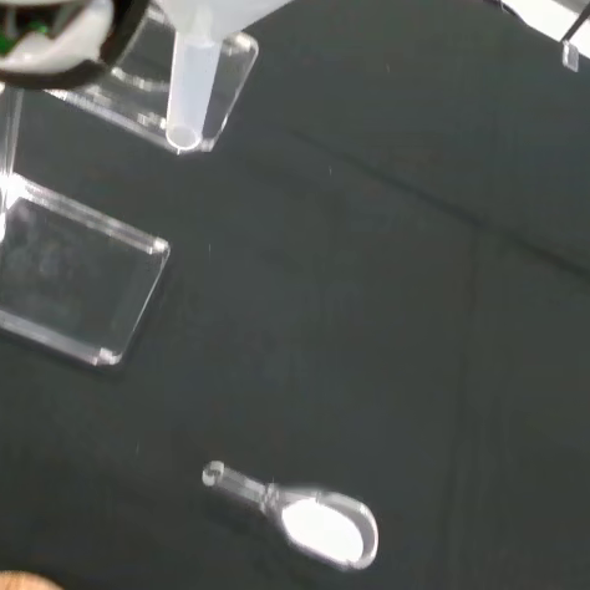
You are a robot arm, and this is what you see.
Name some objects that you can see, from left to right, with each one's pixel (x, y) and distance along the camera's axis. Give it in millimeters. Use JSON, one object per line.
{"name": "clear acrylic stand", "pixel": [133, 97], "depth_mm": 555}
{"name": "clear plastic scoop", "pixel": [339, 530], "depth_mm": 431}

